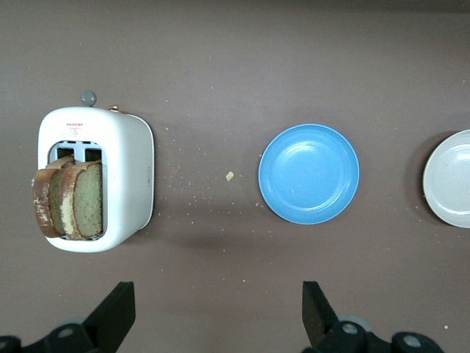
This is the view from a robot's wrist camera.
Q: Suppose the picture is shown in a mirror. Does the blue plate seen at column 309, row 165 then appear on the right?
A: no
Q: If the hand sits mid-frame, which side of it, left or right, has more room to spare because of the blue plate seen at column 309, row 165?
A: left
